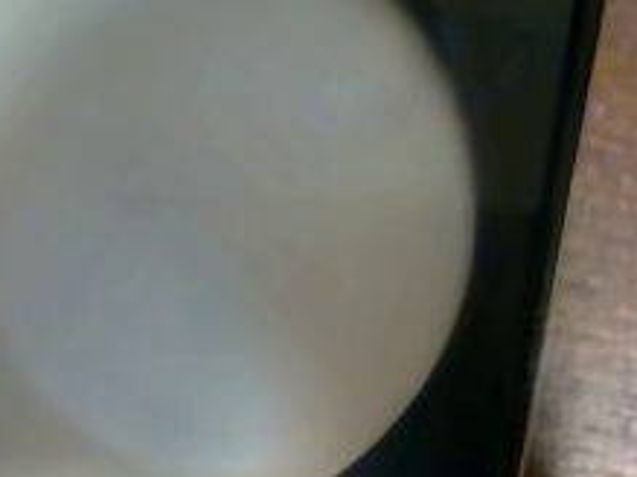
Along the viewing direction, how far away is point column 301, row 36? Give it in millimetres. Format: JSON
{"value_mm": 79}

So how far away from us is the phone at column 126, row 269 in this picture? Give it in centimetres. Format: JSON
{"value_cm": 8.2}

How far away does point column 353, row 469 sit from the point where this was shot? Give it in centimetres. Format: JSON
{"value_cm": 9.2}

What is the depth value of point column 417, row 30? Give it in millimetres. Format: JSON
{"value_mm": 81}

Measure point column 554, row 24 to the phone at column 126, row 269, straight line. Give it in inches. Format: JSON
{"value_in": 1.6}

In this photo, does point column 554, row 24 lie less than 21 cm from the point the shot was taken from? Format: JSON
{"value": true}

